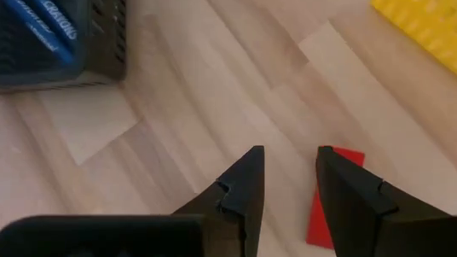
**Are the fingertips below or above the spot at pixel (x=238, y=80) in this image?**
below

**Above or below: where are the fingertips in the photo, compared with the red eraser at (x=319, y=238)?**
above

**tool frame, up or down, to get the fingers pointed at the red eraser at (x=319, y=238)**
down

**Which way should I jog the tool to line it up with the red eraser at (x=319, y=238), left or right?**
right

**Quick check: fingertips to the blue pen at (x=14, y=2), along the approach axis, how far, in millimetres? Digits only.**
79

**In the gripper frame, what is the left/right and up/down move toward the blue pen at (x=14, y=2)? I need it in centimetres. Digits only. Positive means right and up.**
[-16.0, 5.8]

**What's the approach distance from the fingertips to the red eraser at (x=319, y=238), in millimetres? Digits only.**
8

